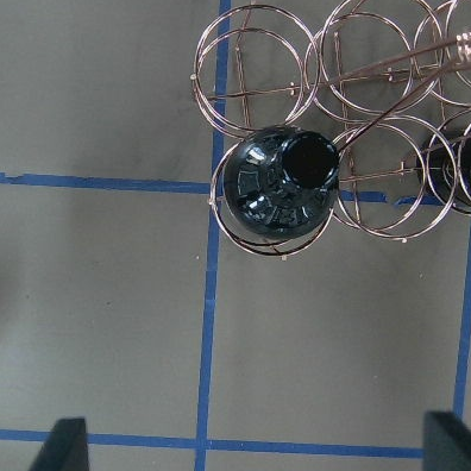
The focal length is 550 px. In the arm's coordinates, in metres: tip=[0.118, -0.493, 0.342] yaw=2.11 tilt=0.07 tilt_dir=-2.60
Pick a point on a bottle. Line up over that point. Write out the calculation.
Bottle: pixel (281, 175)
Going straight down, the gripper lands at: (225, 278)
Offset right in the picture ≈ 0.019 m
Offset up in the picture ≈ 0.077 m
Picture right, in the arm's axes = (cos(yaw), sin(yaw)) = (cos(2.11), sin(2.11)) = (-0.513, 0.858)
Picture up, in the arm's axes = (-sin(yaw), cos(yaw)) = (-0.858, -0.513)
Move = offset right · picture right + offset up · picture up = 0.019 · (-0.513, 0.858) + 0.077 · (-0.858, -0.513) = (-0.076, -0.023) m
Goal = tip + move = (0.118, -0.493) + (-0.076, -0.023) = (0.042, -0.516) m
Distance to move = √((-0.076)² + (-0.023)²) = 0.079 m
Lined up to begin with (within 0.02 m)? 0.079 ≥ 0.02, so no
